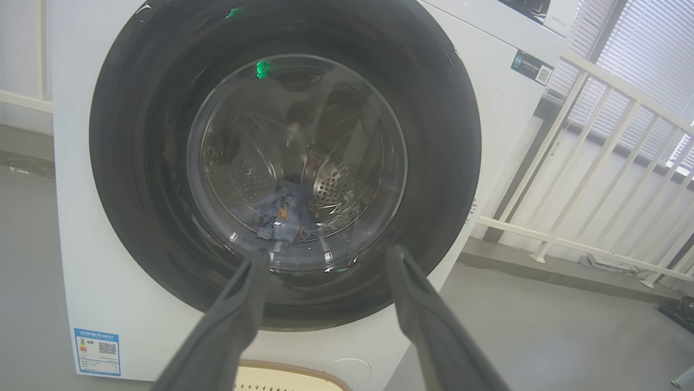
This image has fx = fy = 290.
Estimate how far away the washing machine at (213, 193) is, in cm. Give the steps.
Actual span ≈ 59.3 cm
Opposite edges: (57, 193), (489, 193)
Span in pixels = 489 - 57 = 432 px
Distance = focal length · actual span / span in pixels = 290 · 59.3 / 432 = 39.8 cm
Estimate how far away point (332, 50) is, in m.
0.324
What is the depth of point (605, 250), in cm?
159.1
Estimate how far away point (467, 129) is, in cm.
35.9
